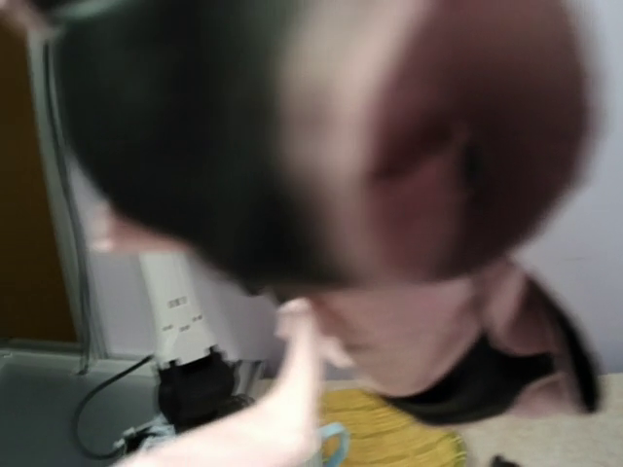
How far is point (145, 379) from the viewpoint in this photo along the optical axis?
758 mm

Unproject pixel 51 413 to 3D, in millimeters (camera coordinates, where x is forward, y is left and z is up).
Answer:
(670, 383, -270)

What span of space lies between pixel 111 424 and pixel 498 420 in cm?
53.6

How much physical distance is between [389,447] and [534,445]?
18.6cm

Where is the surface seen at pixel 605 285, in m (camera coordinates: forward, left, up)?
(0.708, -0.470, -0.081)

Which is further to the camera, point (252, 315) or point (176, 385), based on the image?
point (252, 315)

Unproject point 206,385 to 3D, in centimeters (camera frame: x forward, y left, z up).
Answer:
(51.7, 10.8, -16.4)

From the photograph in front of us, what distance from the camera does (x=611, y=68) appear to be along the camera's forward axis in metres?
0.61

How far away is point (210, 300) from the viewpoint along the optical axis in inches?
31.17

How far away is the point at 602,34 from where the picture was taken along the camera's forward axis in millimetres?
603

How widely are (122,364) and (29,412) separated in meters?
0.17

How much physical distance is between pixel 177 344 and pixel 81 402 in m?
0.32

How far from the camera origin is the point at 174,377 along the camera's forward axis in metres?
0.50

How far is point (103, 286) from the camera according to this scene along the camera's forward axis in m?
0.78

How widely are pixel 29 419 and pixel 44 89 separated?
1.596 feet

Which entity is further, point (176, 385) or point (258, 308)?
point (258, 308)

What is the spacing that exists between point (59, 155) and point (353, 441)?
1.886 feet

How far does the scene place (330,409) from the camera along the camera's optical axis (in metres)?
0.64

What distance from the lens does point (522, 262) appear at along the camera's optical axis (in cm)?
71.1

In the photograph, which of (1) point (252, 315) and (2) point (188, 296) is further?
(1) point (252, 315)

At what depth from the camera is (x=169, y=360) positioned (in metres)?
0.50
